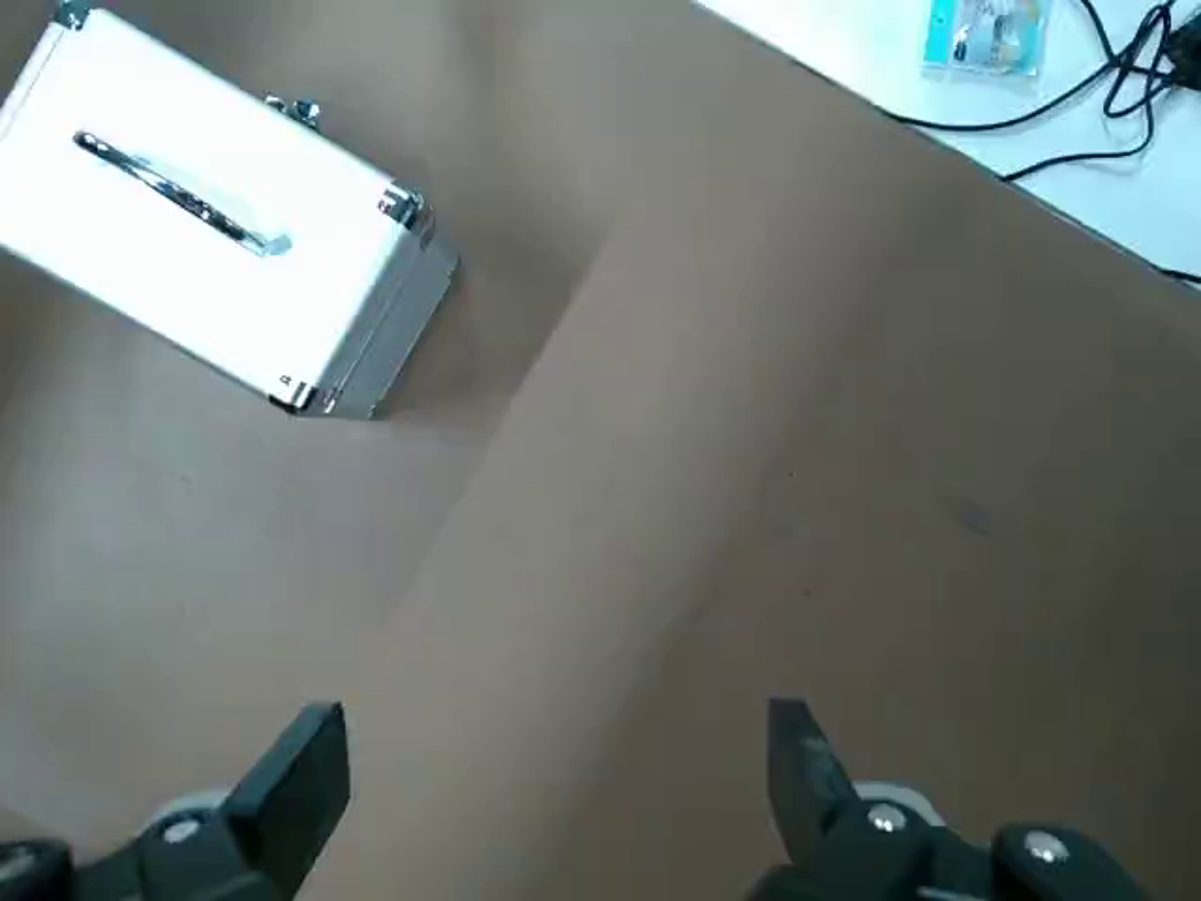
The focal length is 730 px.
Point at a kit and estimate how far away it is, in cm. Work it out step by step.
Location: (226, 209)
Endpoints: (150, 329), (279, 102)
Apparent size = sqrt((279 - 150)^2 + (329 - 102)^2) = 261 px
True size: about 15.9 cm
Distance = focal length * true size / apparent size = 730 * 15.9 / 261 = 44.5 cm
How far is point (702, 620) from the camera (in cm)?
60.9
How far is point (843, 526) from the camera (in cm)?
61.1
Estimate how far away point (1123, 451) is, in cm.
61.6
